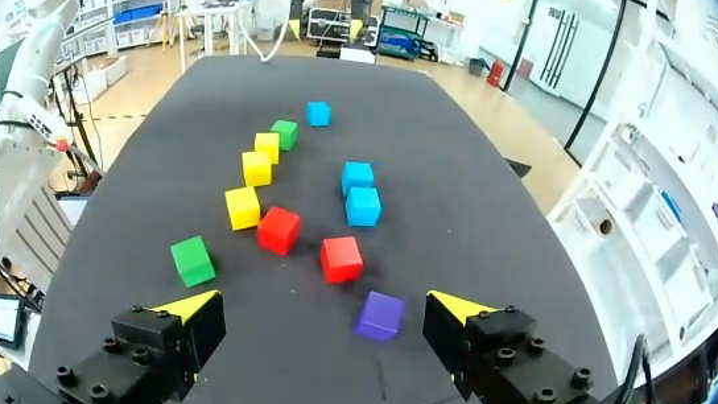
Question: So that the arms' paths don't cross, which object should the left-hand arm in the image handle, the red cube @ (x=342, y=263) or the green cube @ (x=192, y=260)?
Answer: the green cube

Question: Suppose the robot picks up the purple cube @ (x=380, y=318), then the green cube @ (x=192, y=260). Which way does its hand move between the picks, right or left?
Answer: left

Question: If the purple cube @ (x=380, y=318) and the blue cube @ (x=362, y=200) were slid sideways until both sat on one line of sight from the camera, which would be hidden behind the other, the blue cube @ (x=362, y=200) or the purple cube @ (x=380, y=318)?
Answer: the blue cube

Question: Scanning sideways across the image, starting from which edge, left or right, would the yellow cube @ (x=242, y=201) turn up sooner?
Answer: left

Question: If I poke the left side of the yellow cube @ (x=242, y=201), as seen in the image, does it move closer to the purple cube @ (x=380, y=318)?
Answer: yes

